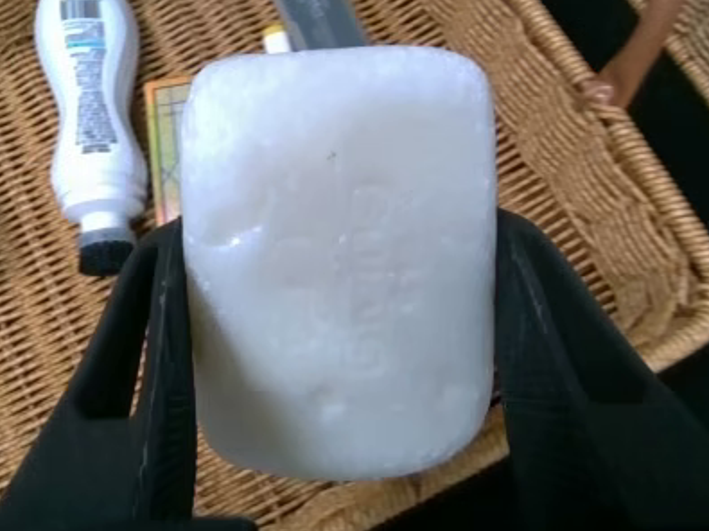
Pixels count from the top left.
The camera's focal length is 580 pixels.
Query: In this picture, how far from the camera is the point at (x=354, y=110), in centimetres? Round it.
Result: 10 cm
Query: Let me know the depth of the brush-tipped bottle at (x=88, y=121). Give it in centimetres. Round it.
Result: 25 cm
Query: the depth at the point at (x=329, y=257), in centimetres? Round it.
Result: 10 cm
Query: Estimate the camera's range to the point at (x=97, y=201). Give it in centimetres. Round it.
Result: 25 cm
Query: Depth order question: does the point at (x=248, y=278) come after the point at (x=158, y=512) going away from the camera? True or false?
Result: True
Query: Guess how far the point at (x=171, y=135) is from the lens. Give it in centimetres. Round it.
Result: 27 cm
